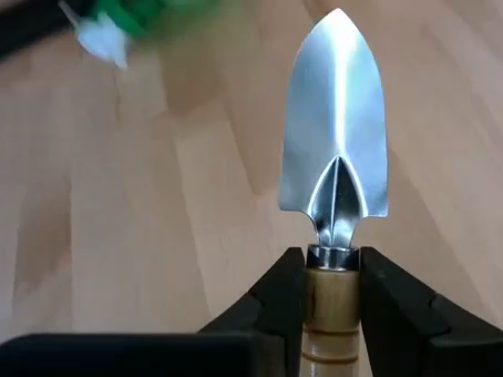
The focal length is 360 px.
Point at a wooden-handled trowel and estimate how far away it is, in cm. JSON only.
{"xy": [335, 160], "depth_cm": 10.3}
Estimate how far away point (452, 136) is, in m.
0.225
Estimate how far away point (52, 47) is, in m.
0.395
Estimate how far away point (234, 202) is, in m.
0.244
